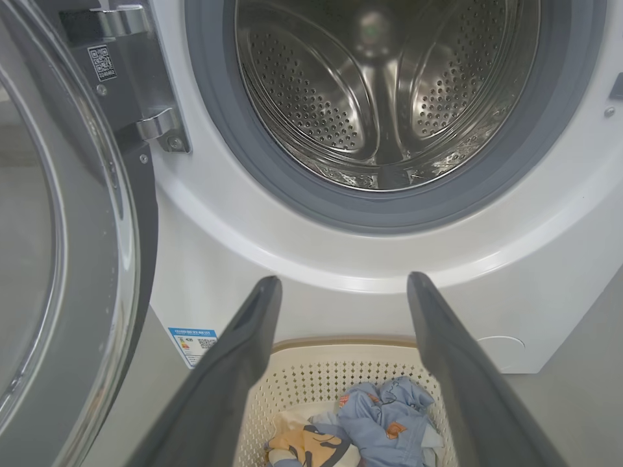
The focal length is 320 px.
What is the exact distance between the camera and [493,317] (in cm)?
39.9

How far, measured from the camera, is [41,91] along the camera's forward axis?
0.177m

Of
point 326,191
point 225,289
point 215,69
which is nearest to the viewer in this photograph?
point 215,69

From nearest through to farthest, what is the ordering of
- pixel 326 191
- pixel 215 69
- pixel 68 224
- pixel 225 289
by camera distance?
pixel 68 224, pixel 215 69, pixel 326 191, pixel 225 289

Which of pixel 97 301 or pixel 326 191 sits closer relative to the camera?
pixel 97 301

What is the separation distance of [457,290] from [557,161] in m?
0.177

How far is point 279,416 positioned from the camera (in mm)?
459

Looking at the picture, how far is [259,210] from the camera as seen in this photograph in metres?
0.339

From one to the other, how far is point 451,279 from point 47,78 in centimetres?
38.1

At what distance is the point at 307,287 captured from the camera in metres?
0.389

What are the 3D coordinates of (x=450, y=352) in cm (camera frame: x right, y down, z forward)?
(3.4, 2.9, 7.7)

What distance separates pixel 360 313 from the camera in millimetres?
414

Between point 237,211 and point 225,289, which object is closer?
point 237,211

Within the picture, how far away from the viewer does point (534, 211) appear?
0.307 meters

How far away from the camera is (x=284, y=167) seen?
0.311 metres

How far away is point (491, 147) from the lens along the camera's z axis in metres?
0.302

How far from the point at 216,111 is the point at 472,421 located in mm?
272

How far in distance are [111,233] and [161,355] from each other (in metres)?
0.433

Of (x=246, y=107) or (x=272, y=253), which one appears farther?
(x=272, y=253)

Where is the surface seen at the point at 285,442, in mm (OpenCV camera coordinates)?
(-31, 254, 403)

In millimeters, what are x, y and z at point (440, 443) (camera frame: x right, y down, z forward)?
(164, 270, 401)

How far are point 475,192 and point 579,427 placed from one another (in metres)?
0.420

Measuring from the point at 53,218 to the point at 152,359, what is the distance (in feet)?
1.486
